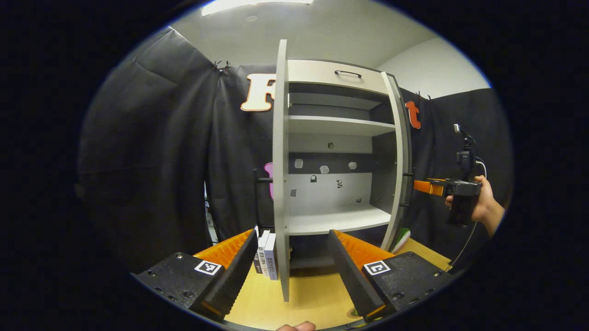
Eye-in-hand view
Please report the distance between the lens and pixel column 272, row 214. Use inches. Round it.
32 in.
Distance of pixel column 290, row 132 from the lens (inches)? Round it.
27 in.
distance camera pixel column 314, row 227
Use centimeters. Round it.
51 cm.
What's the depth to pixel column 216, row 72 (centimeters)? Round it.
66 cm.
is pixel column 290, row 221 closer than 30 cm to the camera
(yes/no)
No.
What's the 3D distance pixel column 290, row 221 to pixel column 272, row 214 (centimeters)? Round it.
29 cm.
